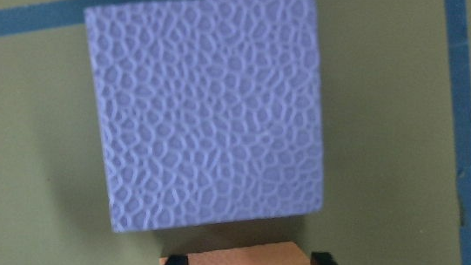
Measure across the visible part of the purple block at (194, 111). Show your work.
True span ≈ 5.9 cm
Endpoints: (99, 120), (319, 100)
Span in the image = √((319 − 99)² + (120 − 100)²) = 221 px
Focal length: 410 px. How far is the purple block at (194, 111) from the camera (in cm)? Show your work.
Distance from the camera = focal length × true span / span in the image = 410 × 5.9 / 221 = 10.9 cm
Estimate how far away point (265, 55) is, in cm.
10.7
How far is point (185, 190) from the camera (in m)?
0.110
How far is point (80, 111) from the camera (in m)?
0.166
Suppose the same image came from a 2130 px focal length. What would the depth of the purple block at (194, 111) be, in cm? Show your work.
Distance from the camera = focal length × true span / span in the image = 2130 × 5.9 / 221 = 56.9 cm
